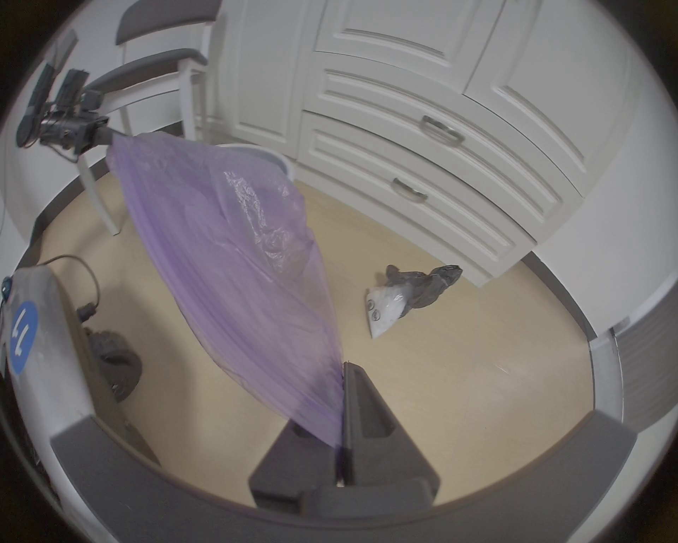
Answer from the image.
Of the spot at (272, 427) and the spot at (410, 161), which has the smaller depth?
The spot at (272, 427), I think.
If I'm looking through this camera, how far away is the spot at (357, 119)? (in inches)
It's roughly 15.9 inches from the lens.
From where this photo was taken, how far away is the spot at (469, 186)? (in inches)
Close to 14.9 inches.
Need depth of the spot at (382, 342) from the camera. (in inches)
Estimated at 15.1 inches.
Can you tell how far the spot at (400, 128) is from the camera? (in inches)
14.7 inches from the camera.
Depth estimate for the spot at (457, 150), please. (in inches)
Around 13.4 inches.
